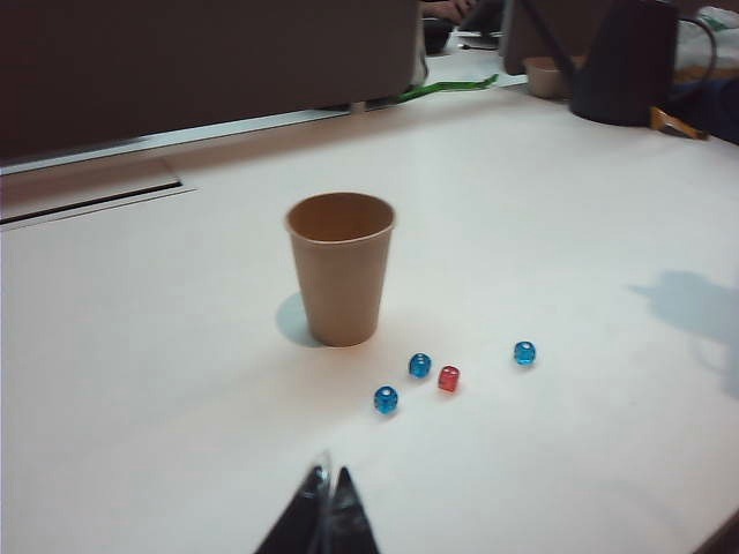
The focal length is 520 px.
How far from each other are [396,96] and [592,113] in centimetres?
31.7

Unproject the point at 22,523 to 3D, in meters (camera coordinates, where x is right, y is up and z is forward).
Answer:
(-0.182, -0.125, 0.267)

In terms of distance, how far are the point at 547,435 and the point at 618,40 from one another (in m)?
0.69

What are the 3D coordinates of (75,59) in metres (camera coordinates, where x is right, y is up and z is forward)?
(-0.343, 0.247, 0.593)

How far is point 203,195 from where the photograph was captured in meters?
0.59

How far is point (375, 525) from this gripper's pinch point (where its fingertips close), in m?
0.20

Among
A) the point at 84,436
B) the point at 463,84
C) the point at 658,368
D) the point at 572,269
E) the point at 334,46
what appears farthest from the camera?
the point at 463,84

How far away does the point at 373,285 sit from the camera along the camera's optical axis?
0.36 meters

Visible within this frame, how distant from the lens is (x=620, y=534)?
0.27m

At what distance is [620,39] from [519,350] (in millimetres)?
629

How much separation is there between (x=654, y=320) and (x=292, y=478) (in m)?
0.30

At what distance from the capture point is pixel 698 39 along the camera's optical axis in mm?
830

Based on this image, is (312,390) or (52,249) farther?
(52,249)

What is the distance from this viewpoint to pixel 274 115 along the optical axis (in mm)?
823

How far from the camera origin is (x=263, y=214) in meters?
0.55

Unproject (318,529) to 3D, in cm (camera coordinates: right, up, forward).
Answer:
(-1.0, -4.1, 8.7)

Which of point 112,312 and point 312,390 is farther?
point 112,312

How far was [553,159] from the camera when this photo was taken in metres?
0.69

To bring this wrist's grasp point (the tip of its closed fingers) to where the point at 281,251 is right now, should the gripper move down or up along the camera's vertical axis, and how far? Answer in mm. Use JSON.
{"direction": "up", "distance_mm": 64}

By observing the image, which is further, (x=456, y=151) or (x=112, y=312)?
(x=456, y=151)

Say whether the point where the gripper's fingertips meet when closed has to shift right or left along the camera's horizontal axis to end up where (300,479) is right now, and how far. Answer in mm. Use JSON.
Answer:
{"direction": "left", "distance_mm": 34}

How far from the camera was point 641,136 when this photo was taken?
2.527ft

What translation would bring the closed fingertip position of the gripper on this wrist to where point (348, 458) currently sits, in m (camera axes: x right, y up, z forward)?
(-0.009, -0.066, 0.207)

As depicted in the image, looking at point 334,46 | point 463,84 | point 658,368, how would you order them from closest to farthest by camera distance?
point 658,368 → point 334,46 → point 463,84

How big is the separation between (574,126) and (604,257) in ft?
1.29

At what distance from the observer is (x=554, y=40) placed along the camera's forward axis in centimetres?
86.1

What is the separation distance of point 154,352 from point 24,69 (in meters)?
0.41
